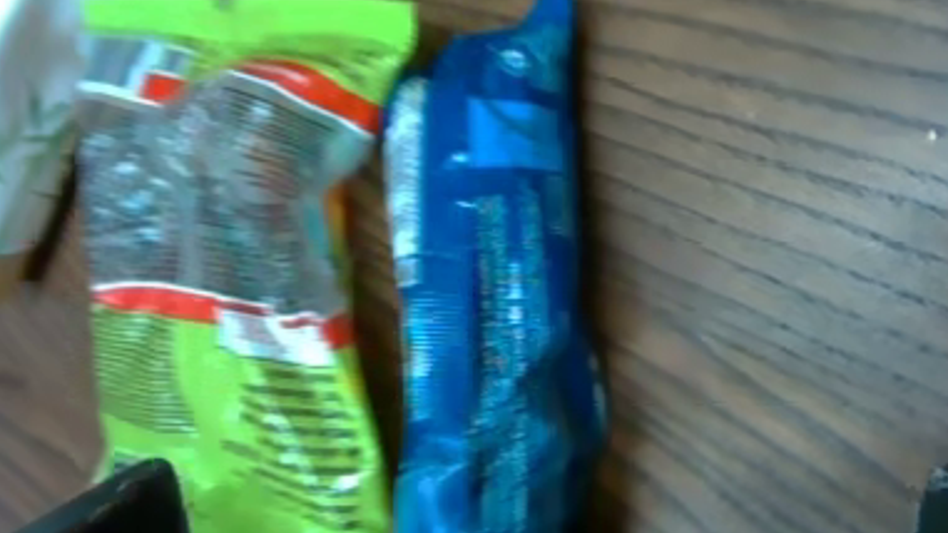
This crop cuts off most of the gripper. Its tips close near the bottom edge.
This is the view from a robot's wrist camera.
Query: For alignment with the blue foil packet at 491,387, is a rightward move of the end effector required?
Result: nope
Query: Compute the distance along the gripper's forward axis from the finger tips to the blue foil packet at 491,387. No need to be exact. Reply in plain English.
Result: Approx. 7 centimetres.
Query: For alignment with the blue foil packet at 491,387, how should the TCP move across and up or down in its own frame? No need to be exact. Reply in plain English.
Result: It's 1 centimetre to the left and 3 centimetres down.
